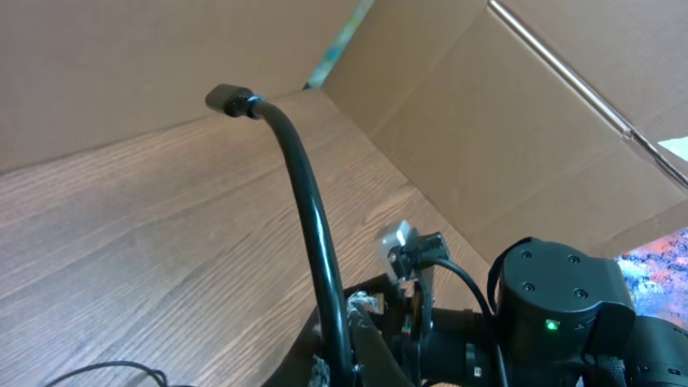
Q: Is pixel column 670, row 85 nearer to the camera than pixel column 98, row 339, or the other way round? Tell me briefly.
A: Should be pixel column 98, row 339.
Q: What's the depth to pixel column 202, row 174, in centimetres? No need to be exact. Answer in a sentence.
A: It's roughly 64 cm from the lens.
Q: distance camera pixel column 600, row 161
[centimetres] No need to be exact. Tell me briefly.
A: 73 cm.
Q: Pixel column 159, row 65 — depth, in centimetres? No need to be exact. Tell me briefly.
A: 53 cm from the camera.
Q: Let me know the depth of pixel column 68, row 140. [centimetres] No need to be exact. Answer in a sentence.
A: I'd estimate 51 cm.
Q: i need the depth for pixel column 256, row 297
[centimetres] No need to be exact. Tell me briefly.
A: 56 cm.
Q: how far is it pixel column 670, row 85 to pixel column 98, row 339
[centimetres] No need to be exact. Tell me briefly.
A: About 98 cm.
